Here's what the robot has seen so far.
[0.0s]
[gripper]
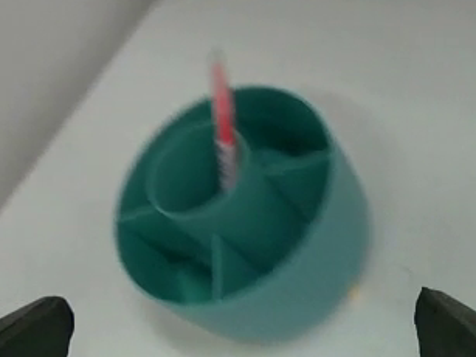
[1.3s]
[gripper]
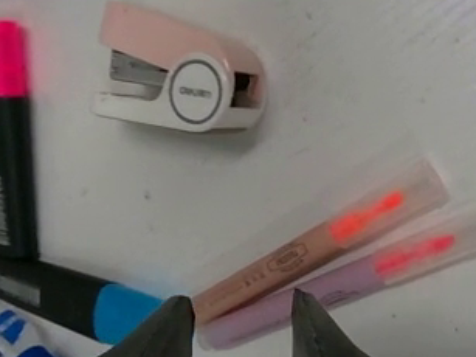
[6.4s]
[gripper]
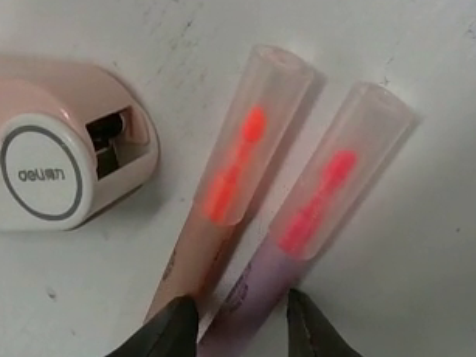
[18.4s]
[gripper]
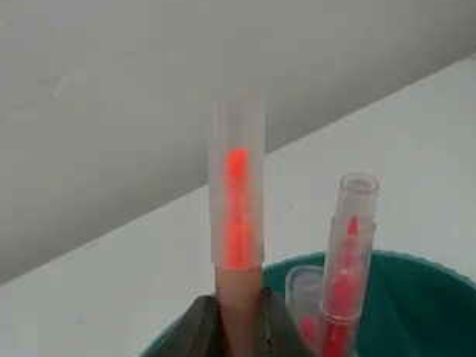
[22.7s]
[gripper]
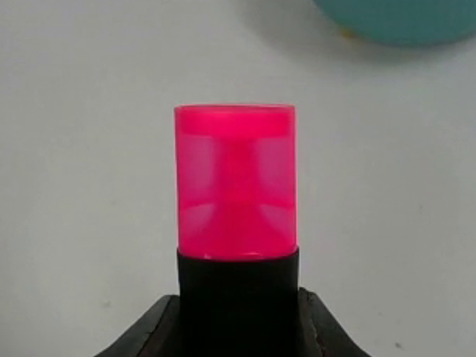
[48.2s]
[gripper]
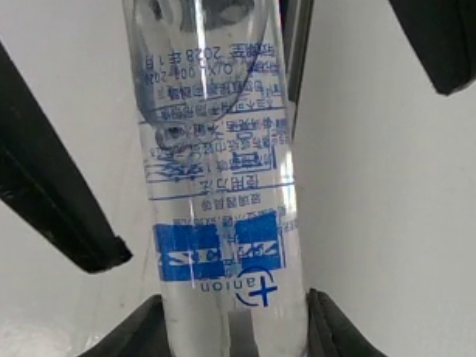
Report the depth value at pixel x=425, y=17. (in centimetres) 11
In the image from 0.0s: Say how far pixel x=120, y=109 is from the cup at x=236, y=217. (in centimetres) 30
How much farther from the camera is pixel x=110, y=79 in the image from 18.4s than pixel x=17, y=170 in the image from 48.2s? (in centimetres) 37
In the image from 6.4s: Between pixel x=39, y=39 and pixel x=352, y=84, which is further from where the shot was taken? pixel x=39, y=39
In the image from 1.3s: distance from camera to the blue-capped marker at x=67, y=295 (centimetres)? 26
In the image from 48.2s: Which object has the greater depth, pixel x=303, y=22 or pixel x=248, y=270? pixel x=303, y=22
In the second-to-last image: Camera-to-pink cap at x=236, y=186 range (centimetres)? 13
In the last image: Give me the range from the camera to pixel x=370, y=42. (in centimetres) 42
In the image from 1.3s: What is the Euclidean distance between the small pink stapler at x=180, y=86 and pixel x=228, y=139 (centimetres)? 3
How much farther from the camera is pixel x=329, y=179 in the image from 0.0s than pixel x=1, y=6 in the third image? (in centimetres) 20
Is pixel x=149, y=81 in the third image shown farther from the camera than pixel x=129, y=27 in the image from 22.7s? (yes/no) no
